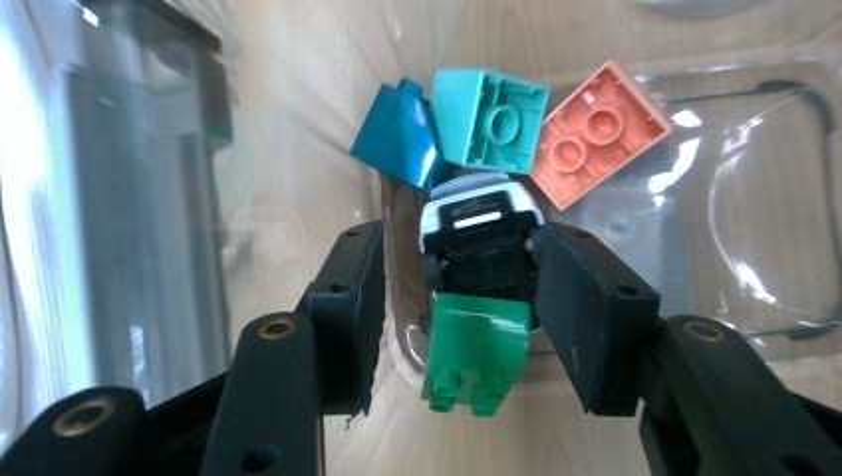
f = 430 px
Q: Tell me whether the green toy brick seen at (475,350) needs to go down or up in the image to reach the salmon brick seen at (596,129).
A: up
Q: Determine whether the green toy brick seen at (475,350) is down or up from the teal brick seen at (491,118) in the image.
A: down
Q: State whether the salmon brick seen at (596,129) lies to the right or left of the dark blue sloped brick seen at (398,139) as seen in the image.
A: right
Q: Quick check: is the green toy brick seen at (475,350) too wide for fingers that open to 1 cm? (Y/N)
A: Y
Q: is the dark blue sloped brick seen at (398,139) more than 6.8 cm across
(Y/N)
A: N
